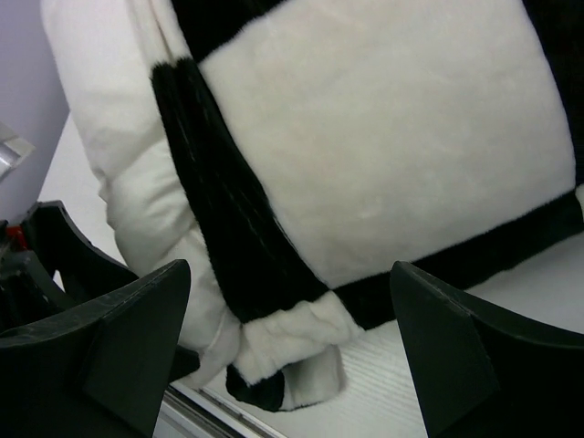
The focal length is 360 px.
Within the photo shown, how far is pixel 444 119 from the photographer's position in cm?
17.7

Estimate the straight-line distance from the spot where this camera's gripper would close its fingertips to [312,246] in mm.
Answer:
71

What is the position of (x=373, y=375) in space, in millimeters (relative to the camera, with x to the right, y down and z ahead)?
(72, 130, 315)

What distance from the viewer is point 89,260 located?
25.9cm

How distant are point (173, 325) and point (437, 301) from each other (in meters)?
0.089

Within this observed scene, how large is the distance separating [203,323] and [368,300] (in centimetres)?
10.5

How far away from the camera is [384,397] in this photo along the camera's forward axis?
0.309 m

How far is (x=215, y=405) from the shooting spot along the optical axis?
38.5 centimetres

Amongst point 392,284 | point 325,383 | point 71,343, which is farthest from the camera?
point 325,383

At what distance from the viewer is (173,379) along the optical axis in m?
0.209

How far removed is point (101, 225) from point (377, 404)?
1.370 ft

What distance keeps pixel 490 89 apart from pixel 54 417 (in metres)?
0.196

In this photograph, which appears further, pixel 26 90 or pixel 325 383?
pixel 26 90

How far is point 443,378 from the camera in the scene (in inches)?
3.92

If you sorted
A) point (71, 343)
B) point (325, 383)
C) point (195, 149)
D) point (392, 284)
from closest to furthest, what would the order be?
point (71, 343), point (392, 284), point (195, 149), point (325, 383)

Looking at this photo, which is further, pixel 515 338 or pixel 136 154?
pixel 136 154

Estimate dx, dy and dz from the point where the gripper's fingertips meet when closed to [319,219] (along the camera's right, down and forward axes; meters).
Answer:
(0.020, -0.022, 0.061)

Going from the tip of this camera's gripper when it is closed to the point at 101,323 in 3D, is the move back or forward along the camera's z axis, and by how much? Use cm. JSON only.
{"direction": "back", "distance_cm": 6.6}

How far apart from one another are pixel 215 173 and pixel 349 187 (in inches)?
3.01

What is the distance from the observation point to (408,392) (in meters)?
0.301

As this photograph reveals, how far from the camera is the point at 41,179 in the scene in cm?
66.4

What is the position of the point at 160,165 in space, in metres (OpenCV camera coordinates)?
(-0.079, -0.036, 0.217)

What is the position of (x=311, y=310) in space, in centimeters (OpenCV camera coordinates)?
(1.3, 5.4, 23.2)

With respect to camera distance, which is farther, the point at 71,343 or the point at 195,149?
the point at 195,149

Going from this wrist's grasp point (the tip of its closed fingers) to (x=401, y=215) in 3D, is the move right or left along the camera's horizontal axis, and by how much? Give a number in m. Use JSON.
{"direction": "right", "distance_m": 0.064}

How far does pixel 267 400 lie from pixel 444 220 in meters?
0.189

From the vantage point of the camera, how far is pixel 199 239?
8.83 inches
